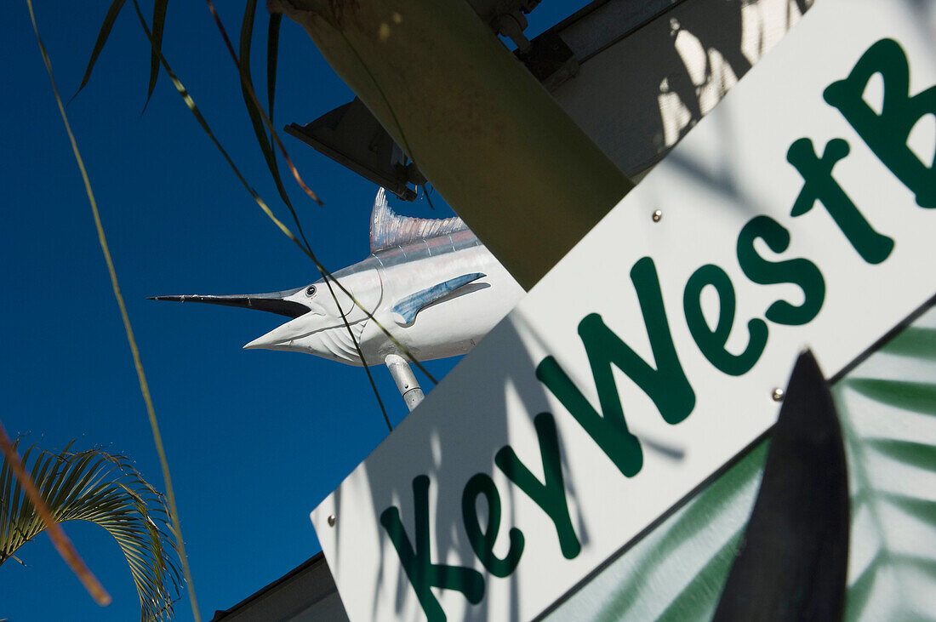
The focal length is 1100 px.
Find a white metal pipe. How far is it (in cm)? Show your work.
Location: (404, 379)
Opposite edges: (391, 355), (417, 405)
Span in the image = √((417 - 391)² + (405 - 355)²) = 56 px
Real span ≈ 23.4 cm
Distance = focal length · real span / span in the image = 1100 · 23.4 / 56 = 459.6 cm
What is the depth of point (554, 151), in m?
2.21
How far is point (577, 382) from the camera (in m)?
2.11
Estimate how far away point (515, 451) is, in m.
2.13
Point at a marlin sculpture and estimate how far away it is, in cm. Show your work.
Location: (395, 292)
Opposite edges: (153, 298), (507, 275)
Span in the image = √((507 - 153)² + (298 - 275)²) = 355 px
Real span ≈ 154.1 cm
Distance = focal length · real span / span in the image = 1100 · 154.1 / 355 = 477.5 cm
